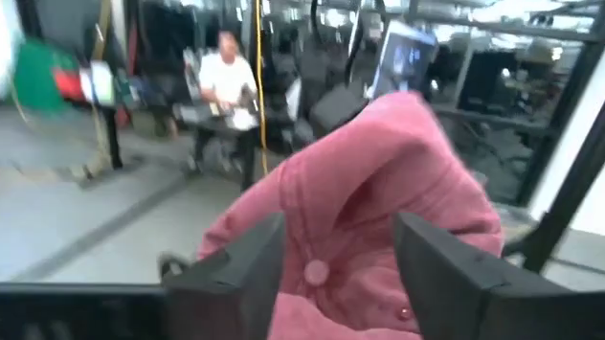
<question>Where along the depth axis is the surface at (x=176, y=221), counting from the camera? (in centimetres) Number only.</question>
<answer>231.9</answer>
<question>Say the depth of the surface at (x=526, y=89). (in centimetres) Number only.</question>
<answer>309.2</answer>
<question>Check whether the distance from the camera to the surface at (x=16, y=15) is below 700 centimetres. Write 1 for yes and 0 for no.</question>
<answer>1</answer>
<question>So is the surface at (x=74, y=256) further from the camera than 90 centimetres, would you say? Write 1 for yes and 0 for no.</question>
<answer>1</answer>
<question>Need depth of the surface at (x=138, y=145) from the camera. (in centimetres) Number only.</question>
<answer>355.2</answer>
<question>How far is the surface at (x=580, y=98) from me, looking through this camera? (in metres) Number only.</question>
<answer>2.830</answer>
